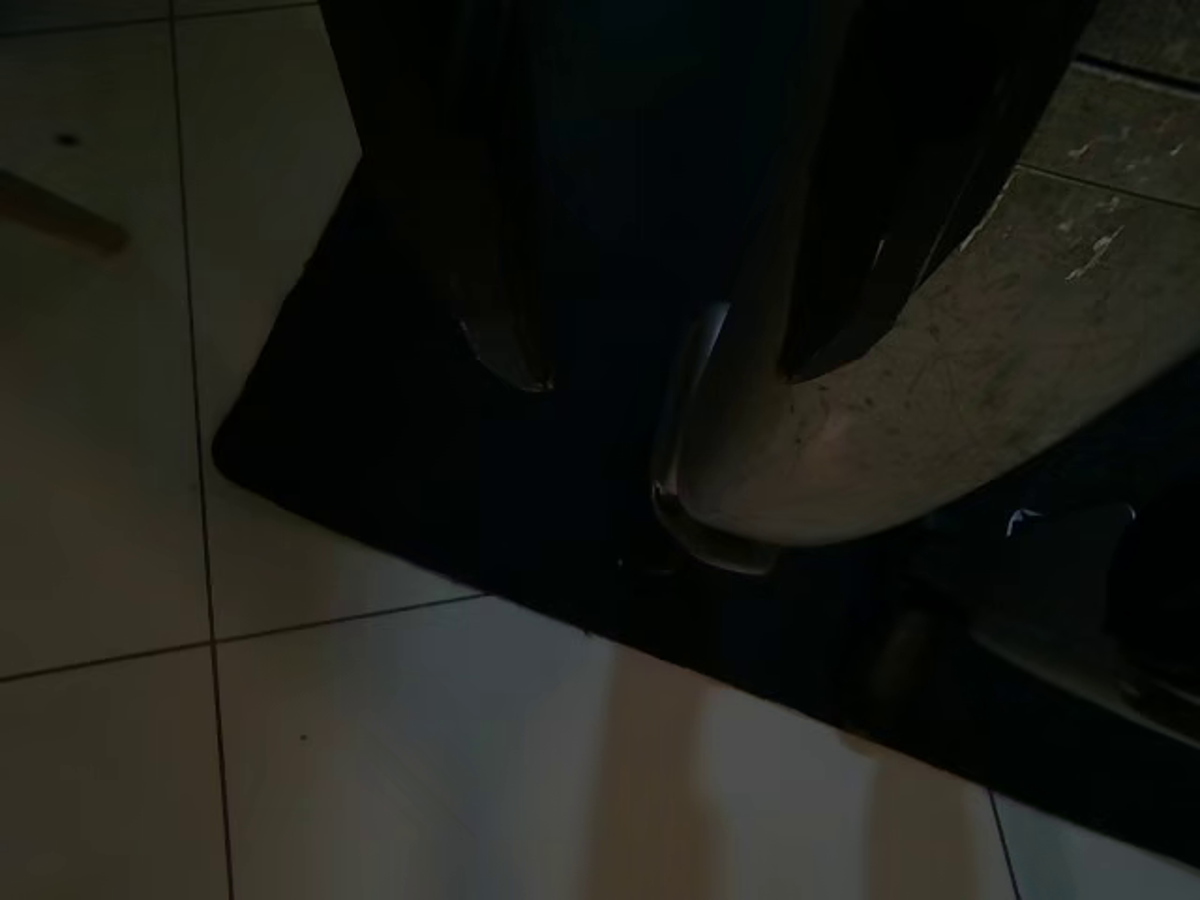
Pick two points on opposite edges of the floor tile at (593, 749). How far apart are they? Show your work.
True size ≈ 50.5 cm
Edges: (227, 749), (880, 749)
Apparent size = 880 - 227 = 653 px
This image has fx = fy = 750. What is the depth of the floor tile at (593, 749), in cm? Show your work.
Distance = focal length * true size / apparent size = 750 * 50.5 / 653 = 58.0 cm
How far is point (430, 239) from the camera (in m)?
0.074
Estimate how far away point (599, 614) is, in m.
0.608
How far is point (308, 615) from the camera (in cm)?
58.8
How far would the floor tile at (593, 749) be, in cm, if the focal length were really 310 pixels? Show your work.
Distance = focal length * true size / apparent size = 310 * 50.5 / 653 = 24.0 cm
